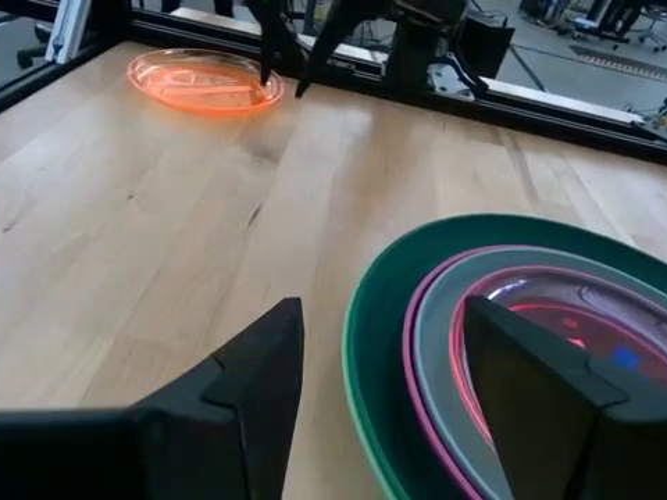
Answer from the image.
[request] Which lies at the greater depth: the spot at pixel (313, 404) or the spot at pixel (656, 103)? Answer in JSON.
[reply] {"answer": "spot at pixel (656, 103)"}
[request] Can you tell me whether the spot at pixel (632, 85) or the spot at pixel (100, 184) is closer to the camera? Answer in JSON.
[reply] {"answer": "spot at pixel (100, 184)"}
[request] How far does the spot at pixel (330, 363) lie from the point of view of this shot in millimetres? No need to be exact. Answer in JSON.
[reply] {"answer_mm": 243}
[request] What's the z-distance of the spot at pixel (299, 275) from the camera in millimetres? No need to be exact. Answer in JSON.
[reply] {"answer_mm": 290}
[request] how far is the spot at pixel (100, 184) from the spot at pixel (330, 363) in real life
Answer in millimetres. No need to be exact. Answer in JSON.
[reply] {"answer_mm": 213}
